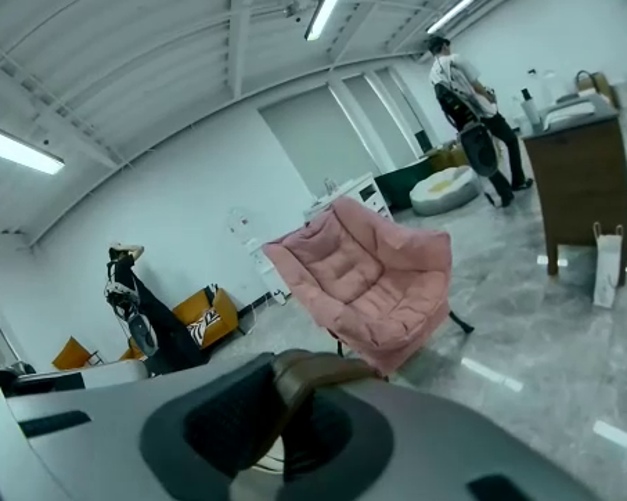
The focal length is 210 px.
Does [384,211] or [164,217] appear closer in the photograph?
[164,217]

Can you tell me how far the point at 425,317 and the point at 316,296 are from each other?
423 millimetres

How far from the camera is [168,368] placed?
1.703 metres

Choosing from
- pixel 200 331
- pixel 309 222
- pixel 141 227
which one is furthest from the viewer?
pixel 141 227

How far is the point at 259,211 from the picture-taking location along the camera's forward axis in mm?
2737

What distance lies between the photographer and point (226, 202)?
256.5 centimetres

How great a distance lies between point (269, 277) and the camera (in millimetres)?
2487

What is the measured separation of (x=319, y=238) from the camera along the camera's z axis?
117.9 centimetres

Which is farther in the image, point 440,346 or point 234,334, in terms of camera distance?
point 234,334

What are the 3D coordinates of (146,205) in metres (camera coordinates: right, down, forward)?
(-2.162, -0.620, 2.165)

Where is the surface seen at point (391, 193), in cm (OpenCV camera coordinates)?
(117.2, -85.2, 307.9)

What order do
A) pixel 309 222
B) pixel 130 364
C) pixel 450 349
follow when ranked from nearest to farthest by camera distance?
pixel 130 364
pixel 450 349
pixel 309 222

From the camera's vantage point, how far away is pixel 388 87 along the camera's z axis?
3.692 metres

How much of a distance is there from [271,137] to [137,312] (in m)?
2.855

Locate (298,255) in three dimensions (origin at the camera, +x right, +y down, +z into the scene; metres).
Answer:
(-0.082, 0.026, 1.138)

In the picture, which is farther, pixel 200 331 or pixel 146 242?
pixel 146 242

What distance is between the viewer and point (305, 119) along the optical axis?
10.098 feet

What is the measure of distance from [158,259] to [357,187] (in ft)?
9.274

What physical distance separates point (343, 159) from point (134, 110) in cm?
300.2

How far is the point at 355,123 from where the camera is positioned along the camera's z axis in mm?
3425

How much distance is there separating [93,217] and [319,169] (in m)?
3.373

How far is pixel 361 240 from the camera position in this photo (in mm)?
1176

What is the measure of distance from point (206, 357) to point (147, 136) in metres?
2.946
